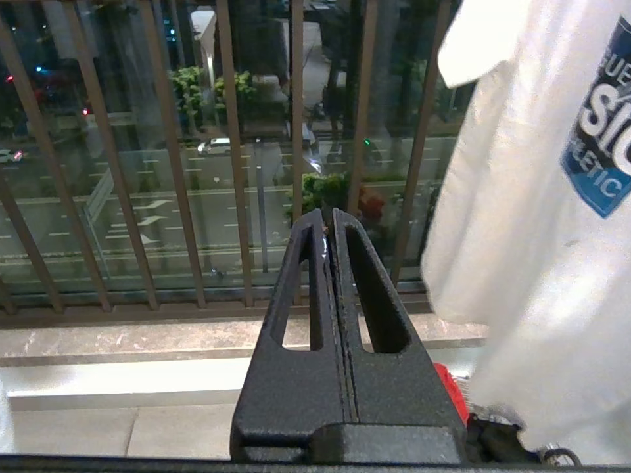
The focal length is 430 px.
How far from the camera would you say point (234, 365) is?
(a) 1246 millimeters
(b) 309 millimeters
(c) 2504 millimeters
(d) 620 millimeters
a
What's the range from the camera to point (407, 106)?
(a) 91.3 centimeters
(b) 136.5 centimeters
a
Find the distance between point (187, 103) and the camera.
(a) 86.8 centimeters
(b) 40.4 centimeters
a
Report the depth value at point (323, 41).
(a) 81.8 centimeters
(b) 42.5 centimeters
a
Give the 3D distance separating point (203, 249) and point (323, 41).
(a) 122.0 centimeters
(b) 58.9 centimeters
b
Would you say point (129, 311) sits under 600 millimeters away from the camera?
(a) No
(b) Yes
a
